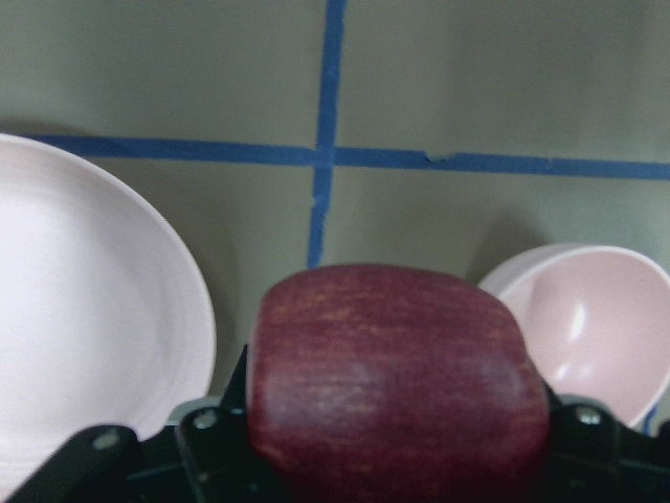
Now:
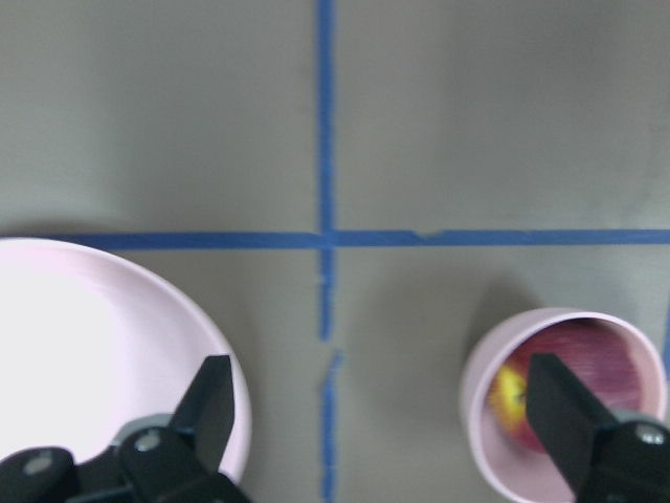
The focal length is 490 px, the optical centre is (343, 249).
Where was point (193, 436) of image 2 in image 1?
on the gripper
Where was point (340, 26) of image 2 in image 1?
out of view
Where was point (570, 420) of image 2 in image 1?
on the gripper
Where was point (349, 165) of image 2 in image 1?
[352, 69]
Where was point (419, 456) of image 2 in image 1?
hidden
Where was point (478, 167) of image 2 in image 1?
[500, 80]
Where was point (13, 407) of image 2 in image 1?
out of view
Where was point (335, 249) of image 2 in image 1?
[333, 168]
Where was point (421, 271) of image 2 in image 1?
[428, 199]
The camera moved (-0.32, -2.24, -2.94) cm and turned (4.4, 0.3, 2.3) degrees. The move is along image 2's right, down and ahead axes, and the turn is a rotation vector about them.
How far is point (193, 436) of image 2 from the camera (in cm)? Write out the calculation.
In image 1: it moves with the camera, so can't triangulate
Depth ≈ 11.0 cm
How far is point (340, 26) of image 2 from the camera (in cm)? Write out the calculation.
In image 1: out of view, so can't triangulate
Depth ≈ 26.4 cm
